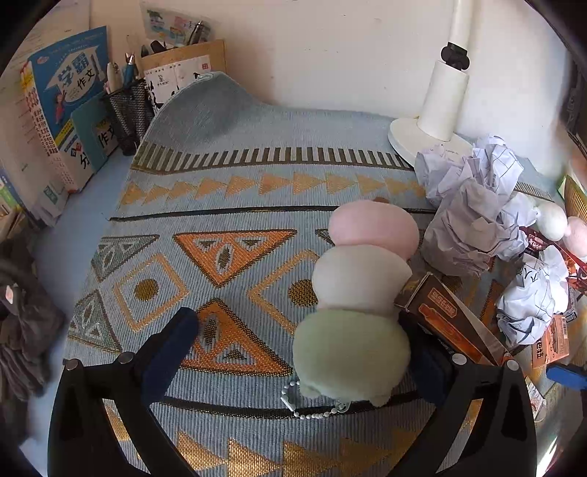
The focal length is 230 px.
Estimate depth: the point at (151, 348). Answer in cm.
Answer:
Roughly 6.8 centimeters from the viewpoint.
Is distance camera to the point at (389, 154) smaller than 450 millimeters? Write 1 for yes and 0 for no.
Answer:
1
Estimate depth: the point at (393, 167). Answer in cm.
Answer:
About 19.4 centimeters from the camera.
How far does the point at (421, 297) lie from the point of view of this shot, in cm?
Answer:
About 7.8 centimeters.
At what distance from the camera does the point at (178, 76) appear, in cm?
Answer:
Looks like 15.2 centimeters.
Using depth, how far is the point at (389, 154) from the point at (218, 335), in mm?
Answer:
Roughly 224 millimeters.
